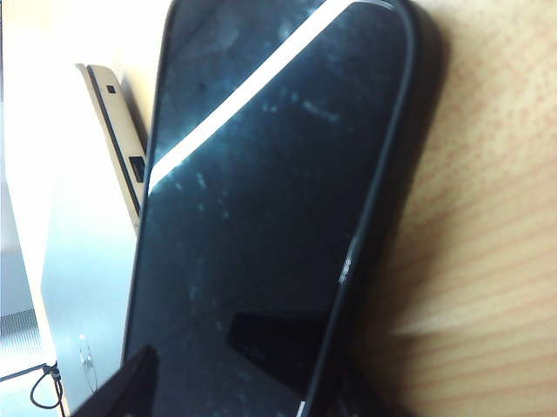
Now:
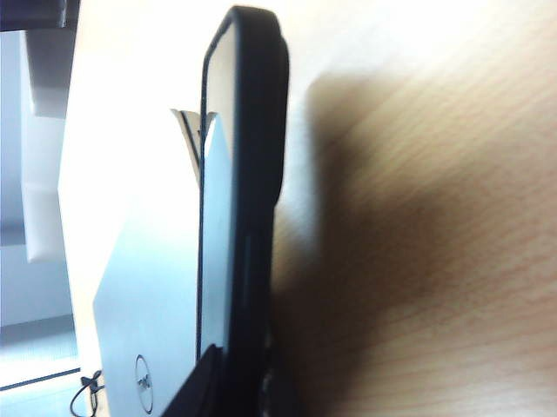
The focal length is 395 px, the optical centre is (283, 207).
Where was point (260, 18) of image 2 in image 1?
moved
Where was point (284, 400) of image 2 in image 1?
on the gripper
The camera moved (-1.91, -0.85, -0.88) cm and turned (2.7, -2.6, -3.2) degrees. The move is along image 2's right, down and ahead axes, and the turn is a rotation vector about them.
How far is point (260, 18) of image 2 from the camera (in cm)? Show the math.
Same point in image 1: it moved, so can't triangulate
Depth by eye ~ 7.8 cm
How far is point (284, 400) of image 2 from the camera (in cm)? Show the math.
Same point in image 1: it moves with the camera, so can't triangulate
Depth by eye ~ 7.8 cm
